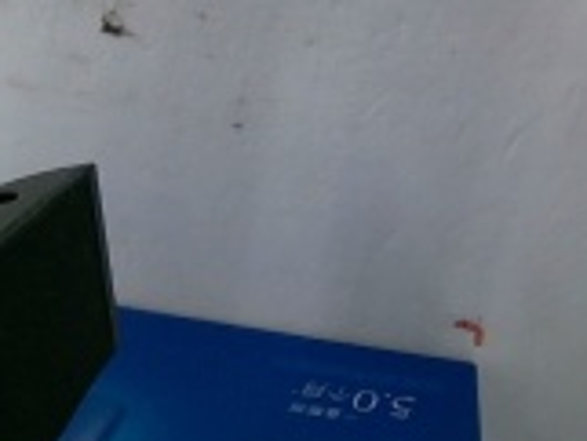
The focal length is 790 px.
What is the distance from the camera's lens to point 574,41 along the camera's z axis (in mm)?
202

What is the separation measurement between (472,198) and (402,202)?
0.020 m

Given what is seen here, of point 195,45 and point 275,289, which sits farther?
point 275,289

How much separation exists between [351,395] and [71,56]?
0.399 ft

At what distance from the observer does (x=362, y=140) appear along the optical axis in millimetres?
222

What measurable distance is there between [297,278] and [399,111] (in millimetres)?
60

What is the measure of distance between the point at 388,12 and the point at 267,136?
4.9 centimetres

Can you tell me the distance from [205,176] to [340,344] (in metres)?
0.065

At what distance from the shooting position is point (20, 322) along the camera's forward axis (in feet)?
0.267

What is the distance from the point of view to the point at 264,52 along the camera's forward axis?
218 millimetres

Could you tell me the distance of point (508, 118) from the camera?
0.697ft

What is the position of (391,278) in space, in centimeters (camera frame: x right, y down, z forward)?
(3.0, 1.7, 23.7)

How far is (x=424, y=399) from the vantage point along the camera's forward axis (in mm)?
224

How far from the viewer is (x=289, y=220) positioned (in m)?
0.235

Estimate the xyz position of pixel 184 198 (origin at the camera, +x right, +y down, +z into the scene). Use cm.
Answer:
(-3.1, -0.7, 23.8)

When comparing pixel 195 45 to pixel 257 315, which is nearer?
pixel 195 45

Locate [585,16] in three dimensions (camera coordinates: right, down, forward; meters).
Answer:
(0.077, -0.054, 0.199)

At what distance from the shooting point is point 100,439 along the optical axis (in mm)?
203

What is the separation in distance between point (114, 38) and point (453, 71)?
9.3 centimetres

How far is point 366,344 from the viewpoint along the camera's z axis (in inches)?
9.69
